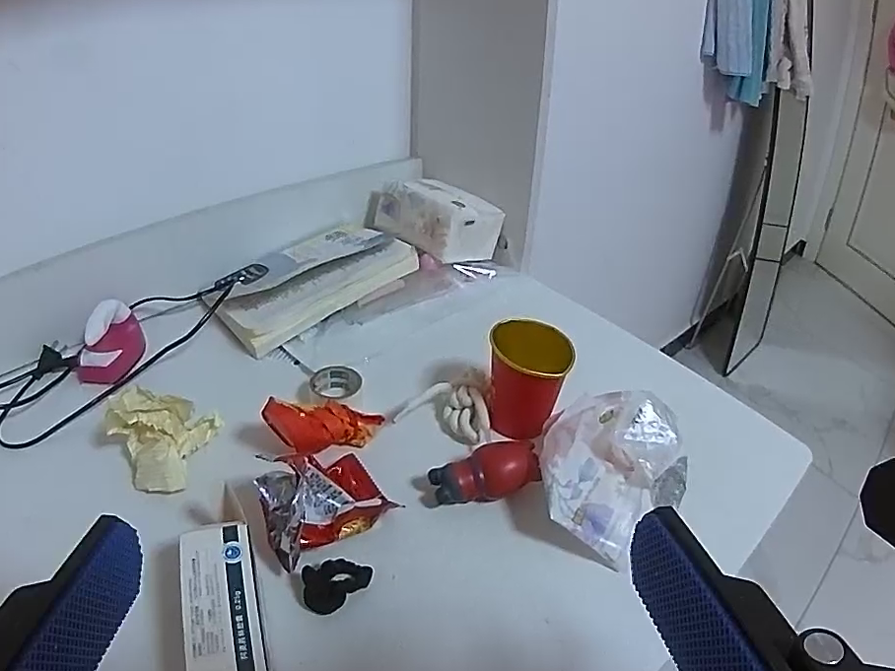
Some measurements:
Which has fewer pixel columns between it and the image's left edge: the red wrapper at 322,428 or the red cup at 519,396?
the red wrapper
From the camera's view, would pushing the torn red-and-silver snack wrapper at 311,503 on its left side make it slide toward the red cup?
yes
